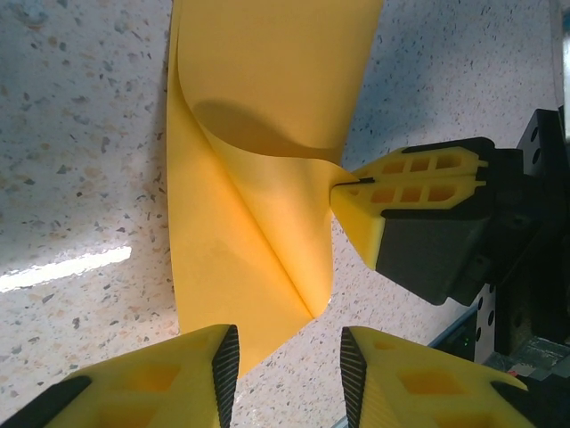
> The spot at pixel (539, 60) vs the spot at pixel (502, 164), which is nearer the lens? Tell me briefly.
Looks like the spot at pixel (502, 164).
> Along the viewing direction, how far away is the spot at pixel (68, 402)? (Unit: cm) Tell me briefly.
Around 5.7 centimeters.
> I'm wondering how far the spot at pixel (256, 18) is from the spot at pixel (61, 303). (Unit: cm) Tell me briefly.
About 11.9 centimeters apart.
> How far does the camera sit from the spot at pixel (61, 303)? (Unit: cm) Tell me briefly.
Somewhere near 11.2 centimeters.
